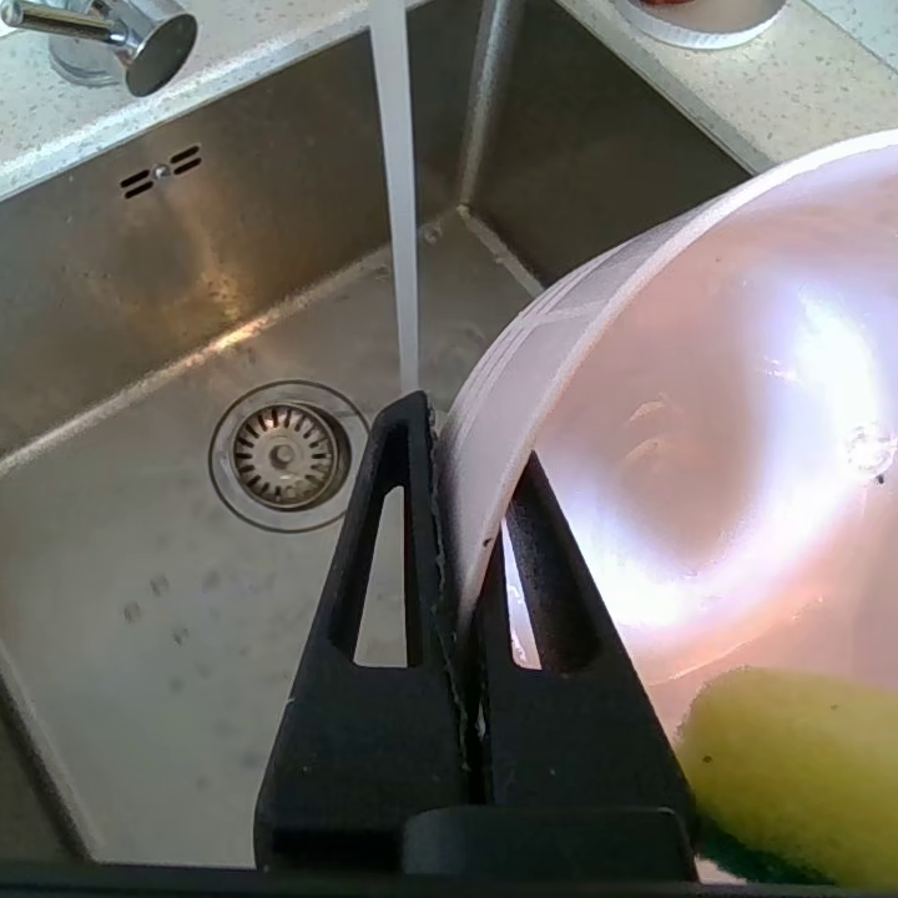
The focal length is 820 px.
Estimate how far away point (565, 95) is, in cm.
49.1
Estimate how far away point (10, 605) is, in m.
0.53
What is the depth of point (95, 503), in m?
0.56
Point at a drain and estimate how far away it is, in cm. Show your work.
Position in the image: (292, 425)
Edge pixels: (263, 528), (305, 381)
Size in pixels = sqrt((305 - 263)^2 + (528 - 381)^2) = 153 px
Real size ≈ 11.5 cm
Distance from the camera = focal length * real size / size in pixels = 820 * 11.5 / 153 = 61.6 cm
